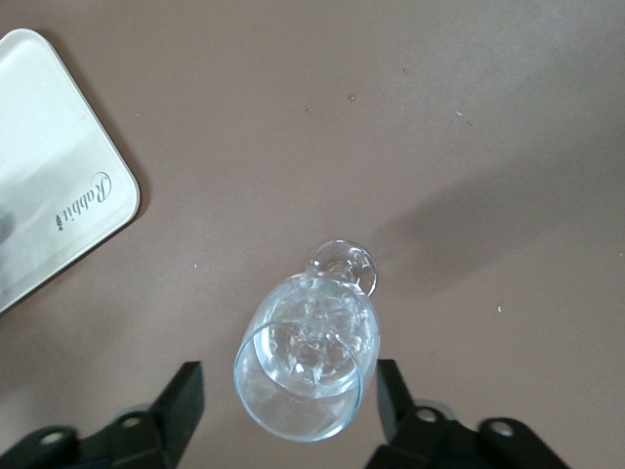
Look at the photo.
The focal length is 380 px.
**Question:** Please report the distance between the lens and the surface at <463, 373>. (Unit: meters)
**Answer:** It's about 0.358 meters away.

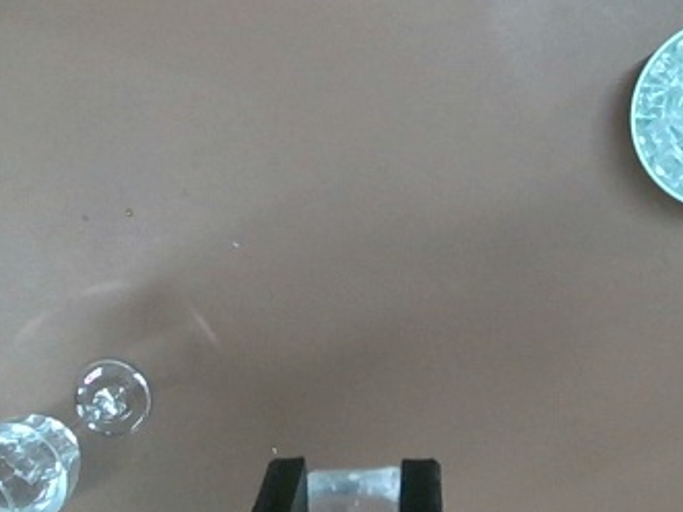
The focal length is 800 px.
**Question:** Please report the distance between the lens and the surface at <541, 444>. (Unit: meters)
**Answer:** It's about 0.647 meters away.

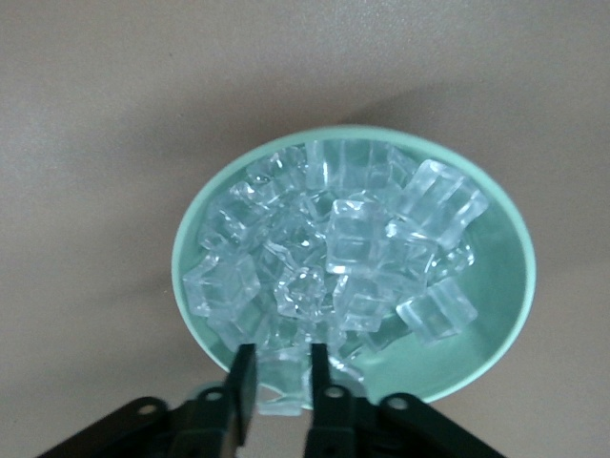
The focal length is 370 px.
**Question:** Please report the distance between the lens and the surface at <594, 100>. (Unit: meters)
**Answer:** It's about 0.153 meters away.

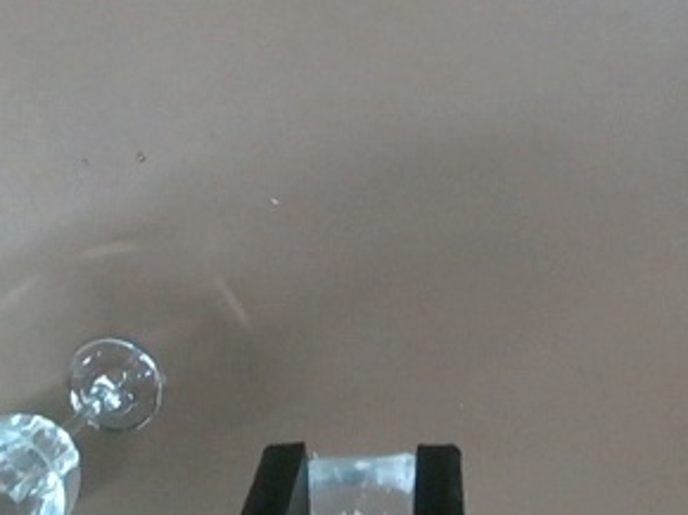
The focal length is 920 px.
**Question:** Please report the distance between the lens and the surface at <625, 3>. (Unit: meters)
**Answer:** It's about 0.526 meters away.

